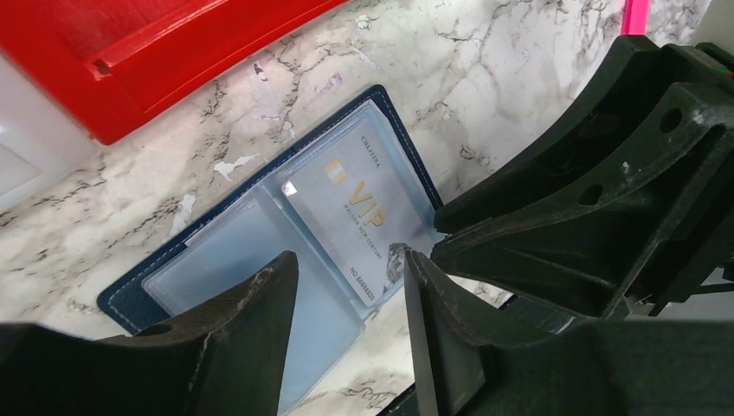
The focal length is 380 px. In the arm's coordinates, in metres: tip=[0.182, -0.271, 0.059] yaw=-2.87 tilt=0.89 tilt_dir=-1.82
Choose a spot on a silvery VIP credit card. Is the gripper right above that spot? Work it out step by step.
Silvery VIP credit card: at (344, 194)
Spot straight below the gripper: (311, 242)
Gap right in the picture ≈ 0.019 m
Gap up in the picture ≈ 0.022 m
Picture right, in the arm's axes = (cos(yaw), sin(yaw)) = (cos(-2.87), sin(-2.87)) = (-0.963, -0.268)
Picture up, in the arm's axes = (-sin(yaw), cos(yaw)) = (0.268, -0.963)
Move = gap right × picture right + gap up × picture up = 0.019 × (-0.963, -0.268) + 0.022 × (0.268, -0.963) = (-0.012, -0.026) m
New position = tip + move = (0.182, -0.271) + (-0.012, -0.026) = (0.170, -0.297) m
Length of the move = √((-0.012)² + (-0.026)²) = 0.029 m
Lined up (within 0.02 m)? 0.029 ≥ 0.02, so no
